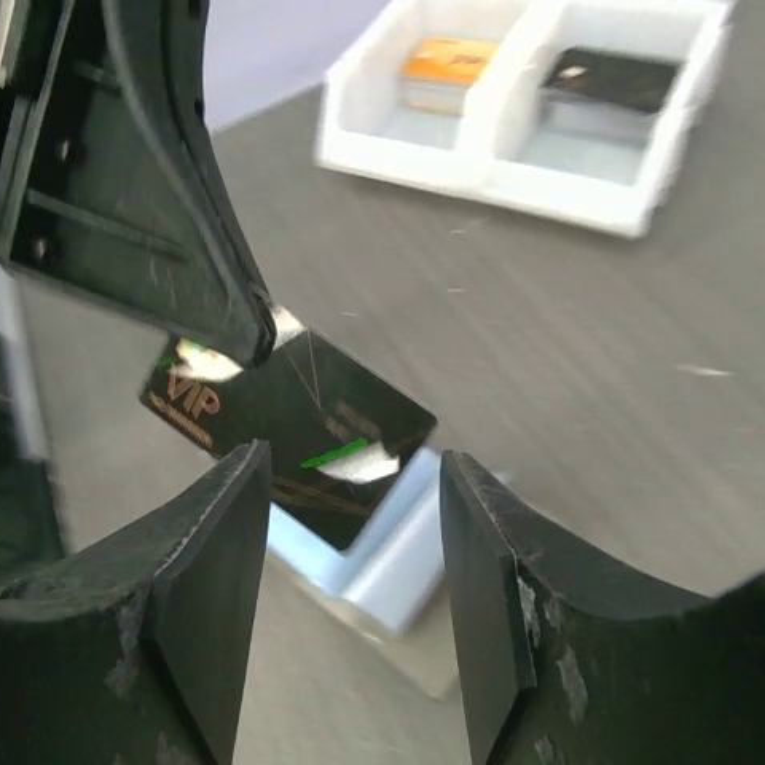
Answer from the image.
in the frame, does the black VIP card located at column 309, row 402 sit left or right of the white tray located at column 483, row 155?
left
Compared to the white tray located at column 483, row 155, which way vertically is the black VIP card in the image, down or up?
down
